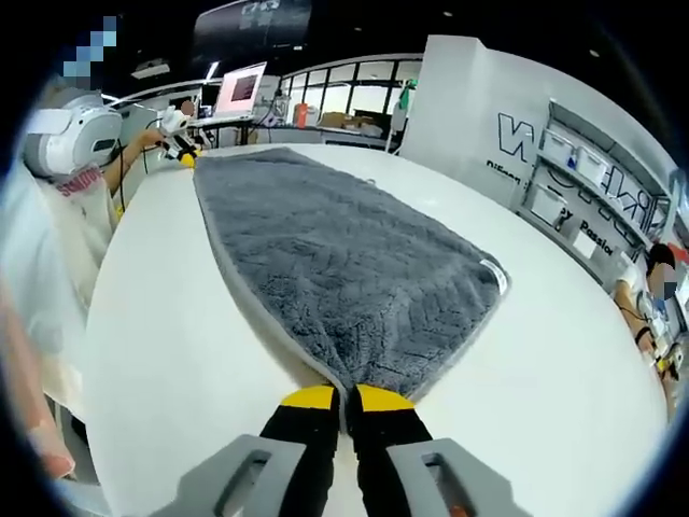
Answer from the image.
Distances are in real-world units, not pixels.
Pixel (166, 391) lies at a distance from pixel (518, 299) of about 14 in.
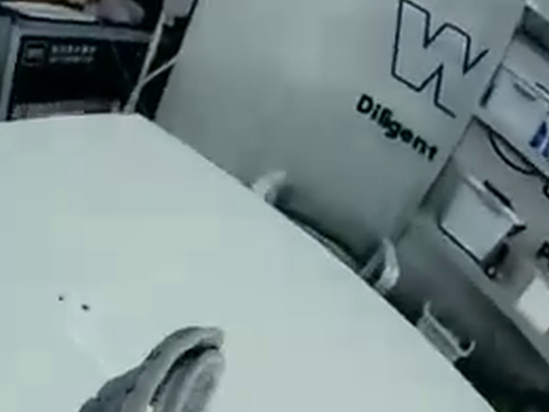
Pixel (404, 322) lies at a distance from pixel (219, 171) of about 17 in.
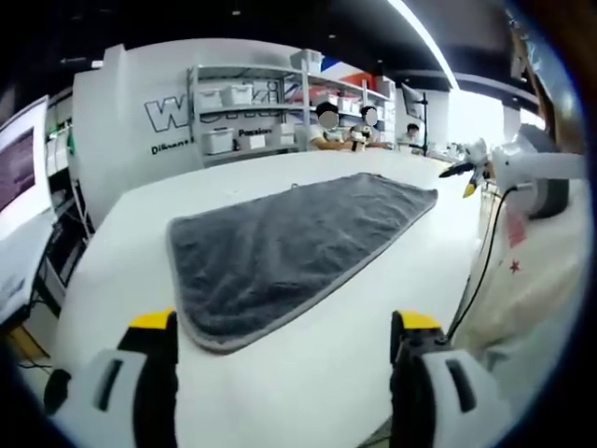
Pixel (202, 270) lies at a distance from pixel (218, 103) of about 89 in.
